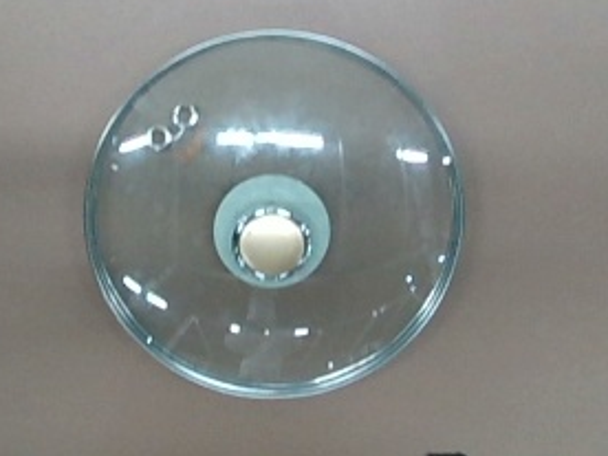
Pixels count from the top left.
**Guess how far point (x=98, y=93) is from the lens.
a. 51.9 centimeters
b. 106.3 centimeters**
a

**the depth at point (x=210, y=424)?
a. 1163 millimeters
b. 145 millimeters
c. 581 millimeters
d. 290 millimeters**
c

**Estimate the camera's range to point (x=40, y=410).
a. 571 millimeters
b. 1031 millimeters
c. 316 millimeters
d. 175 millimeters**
a

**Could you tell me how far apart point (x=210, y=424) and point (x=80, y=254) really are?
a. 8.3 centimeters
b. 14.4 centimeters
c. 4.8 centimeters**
b

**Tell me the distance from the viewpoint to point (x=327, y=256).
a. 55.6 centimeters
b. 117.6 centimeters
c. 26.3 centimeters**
a

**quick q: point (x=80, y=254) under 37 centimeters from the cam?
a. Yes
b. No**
b

